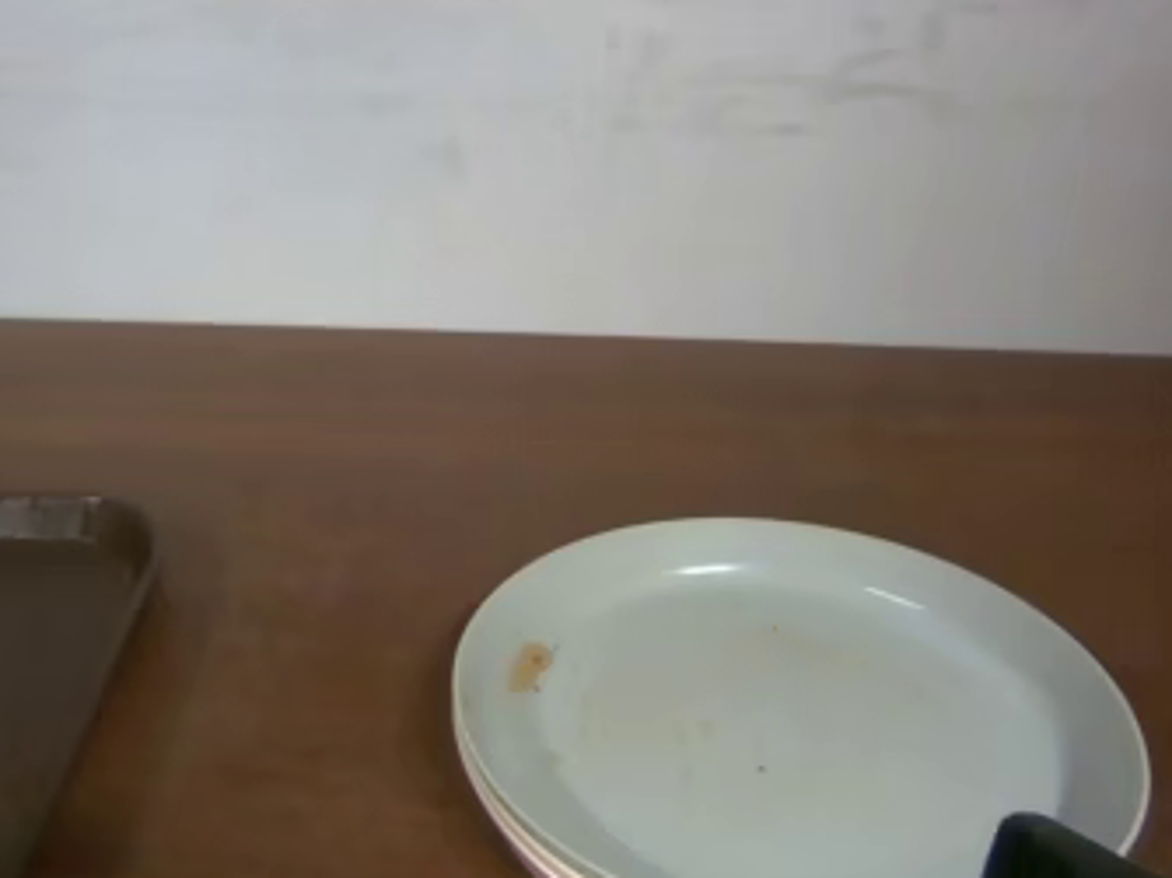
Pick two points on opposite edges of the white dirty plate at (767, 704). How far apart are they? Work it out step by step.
Real size ≈ 18.8 cm
Opposite edges: (458, 648), (1143, 820)
Size in the image = √((1143 - 458)² + (820 - 648)²) = 706 px
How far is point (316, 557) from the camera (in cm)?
44.1
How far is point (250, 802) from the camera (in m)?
0.33
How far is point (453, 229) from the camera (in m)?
0.61
